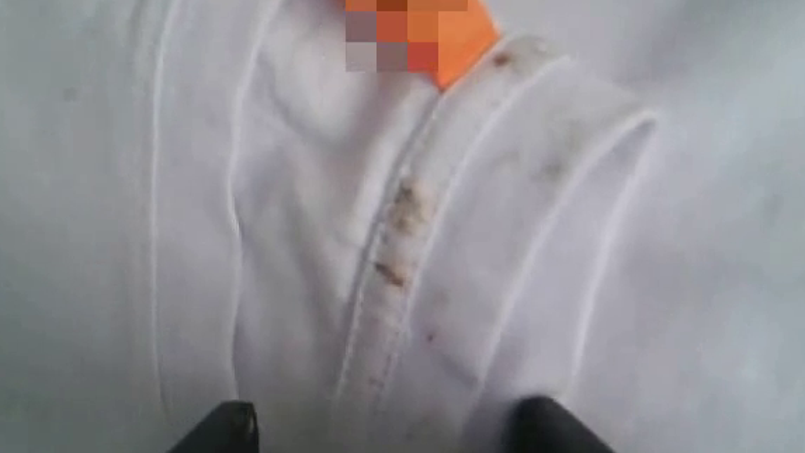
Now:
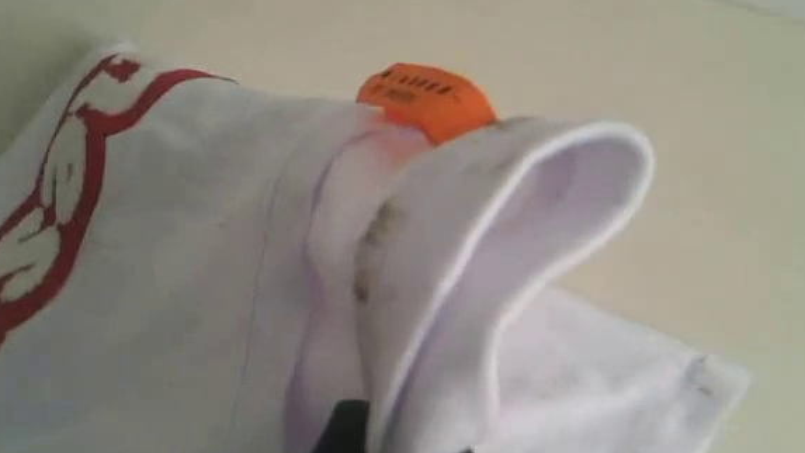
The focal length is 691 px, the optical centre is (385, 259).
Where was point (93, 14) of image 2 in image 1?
out of view
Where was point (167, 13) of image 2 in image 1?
out of view
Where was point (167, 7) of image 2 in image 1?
out of view
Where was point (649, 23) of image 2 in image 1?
out of view
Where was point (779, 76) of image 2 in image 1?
out of view
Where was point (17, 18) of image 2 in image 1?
out of view
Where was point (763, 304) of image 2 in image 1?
out of view
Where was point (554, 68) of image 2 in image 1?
out of view
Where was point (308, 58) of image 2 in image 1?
out of view
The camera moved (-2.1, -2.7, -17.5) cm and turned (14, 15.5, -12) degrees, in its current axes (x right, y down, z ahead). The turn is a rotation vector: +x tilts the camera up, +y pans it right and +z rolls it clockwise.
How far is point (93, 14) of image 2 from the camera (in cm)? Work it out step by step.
Same point in image 1: out of view, so can't triangulate
Depth by eye: about 37.2 cm
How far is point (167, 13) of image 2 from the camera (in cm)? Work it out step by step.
Same point in image 1: out of view, so can't triangulate
Depth by eye: about 37.1 cm
